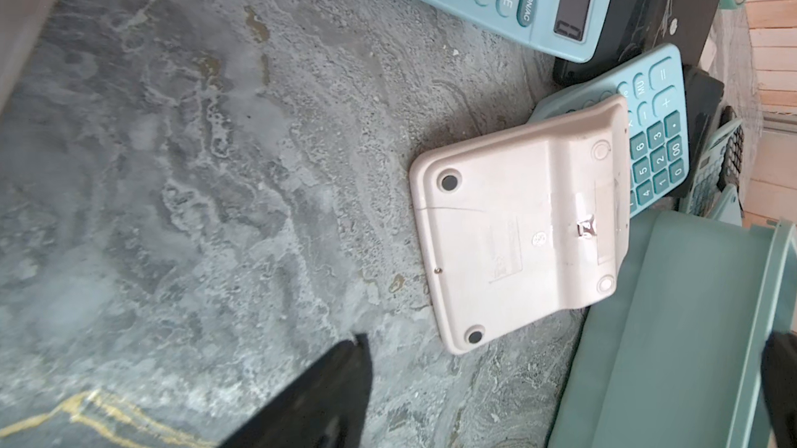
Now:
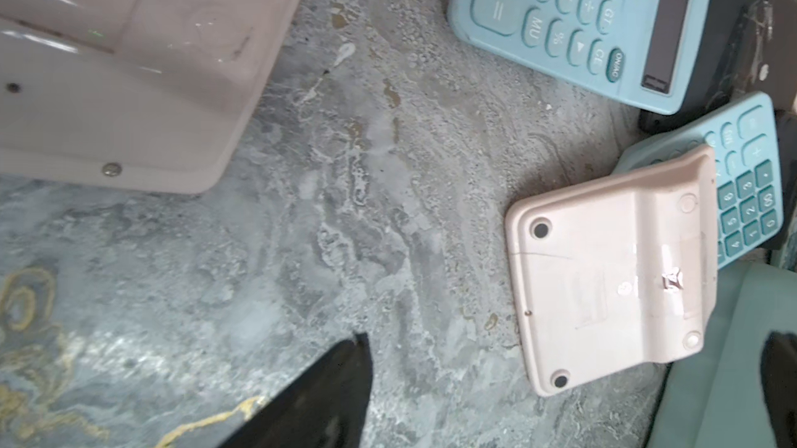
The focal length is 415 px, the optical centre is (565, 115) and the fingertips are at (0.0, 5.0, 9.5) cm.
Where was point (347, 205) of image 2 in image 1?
[203, 157]
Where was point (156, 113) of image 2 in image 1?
out of view
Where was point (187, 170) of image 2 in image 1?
out of view
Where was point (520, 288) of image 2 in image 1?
[429, 246]
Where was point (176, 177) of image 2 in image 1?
out of view
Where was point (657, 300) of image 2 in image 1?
[571, 248]
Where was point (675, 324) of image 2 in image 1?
[589, 271]
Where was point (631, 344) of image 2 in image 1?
[547, 293]
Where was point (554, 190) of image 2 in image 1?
[463, 141]
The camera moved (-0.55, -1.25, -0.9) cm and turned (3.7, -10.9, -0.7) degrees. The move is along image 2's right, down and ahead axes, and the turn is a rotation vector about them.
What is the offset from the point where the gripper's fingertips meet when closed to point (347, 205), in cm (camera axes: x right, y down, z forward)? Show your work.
In image 1: (203, 157)
Lens distortion: small, but non-square pixels can throw off triangulation
Estimated depth ≈ 16.7 cm
Right of the camera ≈ -8.8 cm
Down from the camera ≈ 3.3 cm
Offset = (right, down, depth) - fingertips = (-8.8, 3.3, 16.7) - (0.0, 5.0, 9.5) = (-8.8, -1.7, 7.2) cm
Would closing now pinch that exact spot? no
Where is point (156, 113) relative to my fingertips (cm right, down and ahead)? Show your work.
In image 1: out of view, so can't triangulate
Estimated depth ≈ 11.4 cm
Right of the camera = (x - centre x) * depth / focal length = (156 - 565) * 11.4 / 415 = -11.2 cm
Down from the camera = (y - centre y) * depth / focal length = (113 - 115) * 11.4 / 415 = -0.1 cm
Offset = (right, down, depth) - fingertips = (-11.2, -0.1, 11.4) - (0.0, 5.0, 9.5) = (-11.2, -5.1, 1.9) cm
Would closing now pinch that exact spot? no
